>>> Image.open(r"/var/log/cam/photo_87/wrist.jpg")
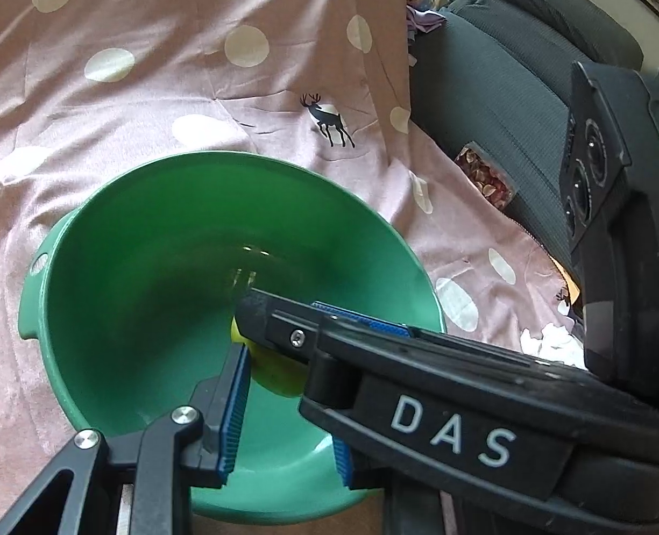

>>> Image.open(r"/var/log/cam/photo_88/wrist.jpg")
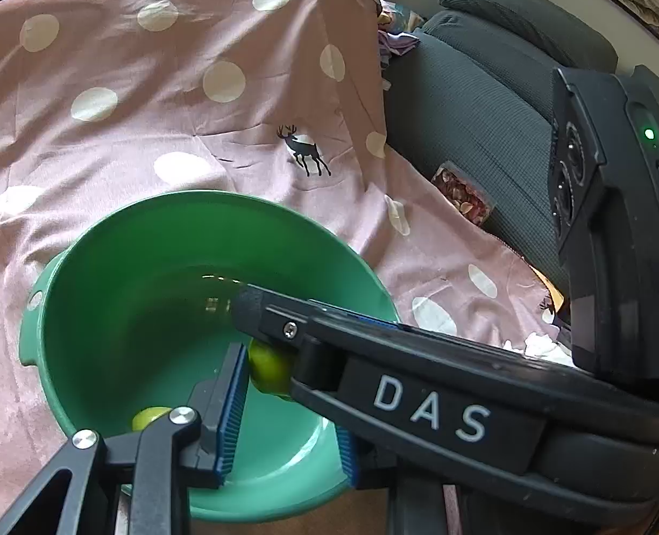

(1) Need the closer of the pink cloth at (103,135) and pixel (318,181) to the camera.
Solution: pink cloth at (103,135)
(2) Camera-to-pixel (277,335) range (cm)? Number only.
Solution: 9.9
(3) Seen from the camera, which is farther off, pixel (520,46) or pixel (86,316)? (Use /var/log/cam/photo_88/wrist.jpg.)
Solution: pixel (520,46)
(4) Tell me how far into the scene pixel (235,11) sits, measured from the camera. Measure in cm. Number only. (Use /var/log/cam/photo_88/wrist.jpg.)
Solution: 41.9
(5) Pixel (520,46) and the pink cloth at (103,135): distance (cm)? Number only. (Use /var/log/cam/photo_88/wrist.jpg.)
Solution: 94.9
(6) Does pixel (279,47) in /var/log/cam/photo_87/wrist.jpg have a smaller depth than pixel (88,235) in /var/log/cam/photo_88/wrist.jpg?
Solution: Nope.
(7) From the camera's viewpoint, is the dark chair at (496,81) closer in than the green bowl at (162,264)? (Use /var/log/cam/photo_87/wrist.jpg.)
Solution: Nope.
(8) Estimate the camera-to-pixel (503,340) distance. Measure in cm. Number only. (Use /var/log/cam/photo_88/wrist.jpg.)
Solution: 40.3
